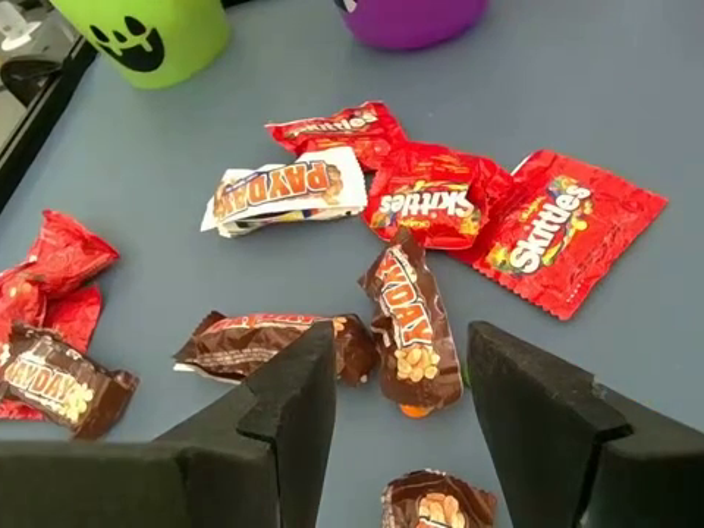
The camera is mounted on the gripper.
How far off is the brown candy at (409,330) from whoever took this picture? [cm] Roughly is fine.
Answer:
19cm
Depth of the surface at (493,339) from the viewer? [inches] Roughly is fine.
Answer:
4in
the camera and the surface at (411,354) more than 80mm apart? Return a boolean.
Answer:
true
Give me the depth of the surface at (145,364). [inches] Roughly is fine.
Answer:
10in
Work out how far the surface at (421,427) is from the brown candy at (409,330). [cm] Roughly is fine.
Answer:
4cm
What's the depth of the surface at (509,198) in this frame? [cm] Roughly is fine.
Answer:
25cm
